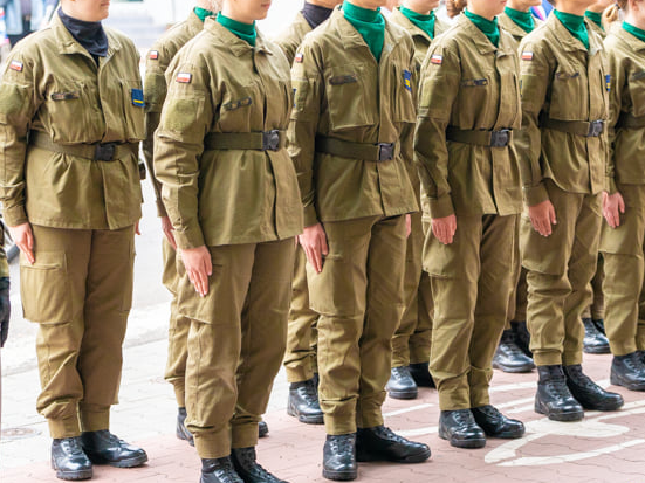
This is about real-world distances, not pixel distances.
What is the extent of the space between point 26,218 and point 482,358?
2.25 m

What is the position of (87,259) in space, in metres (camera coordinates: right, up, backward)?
(-1.04, -0.08, -6.30)

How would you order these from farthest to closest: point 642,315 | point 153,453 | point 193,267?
point 642,315 → point 153,453 → point 193,267

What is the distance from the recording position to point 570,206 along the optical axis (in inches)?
280

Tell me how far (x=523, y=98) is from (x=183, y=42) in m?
1.73

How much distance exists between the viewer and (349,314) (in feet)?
20.0

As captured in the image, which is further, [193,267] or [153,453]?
[153,453]

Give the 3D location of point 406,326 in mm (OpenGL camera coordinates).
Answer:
(462, -468, -7764)

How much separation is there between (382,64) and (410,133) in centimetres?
53

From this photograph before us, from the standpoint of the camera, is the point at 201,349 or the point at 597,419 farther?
the point at 597,419

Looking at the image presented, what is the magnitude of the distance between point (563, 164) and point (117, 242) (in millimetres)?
2266

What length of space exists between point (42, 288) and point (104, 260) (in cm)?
31

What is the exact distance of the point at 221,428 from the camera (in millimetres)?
5757

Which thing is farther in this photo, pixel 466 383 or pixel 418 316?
pixel 418 316

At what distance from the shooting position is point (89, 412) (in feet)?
21.1

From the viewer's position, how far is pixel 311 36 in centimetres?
617

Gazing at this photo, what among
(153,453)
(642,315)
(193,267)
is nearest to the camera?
(193,267)

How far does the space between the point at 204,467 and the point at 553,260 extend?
2.26 meters

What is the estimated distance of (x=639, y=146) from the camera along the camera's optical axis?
7.56 meters

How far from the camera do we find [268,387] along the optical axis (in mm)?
5920

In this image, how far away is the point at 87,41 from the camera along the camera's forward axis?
6.25m

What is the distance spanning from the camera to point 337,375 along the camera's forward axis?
6164mm

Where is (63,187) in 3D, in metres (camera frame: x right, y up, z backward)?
(-1.11, 0.23, -6.10)
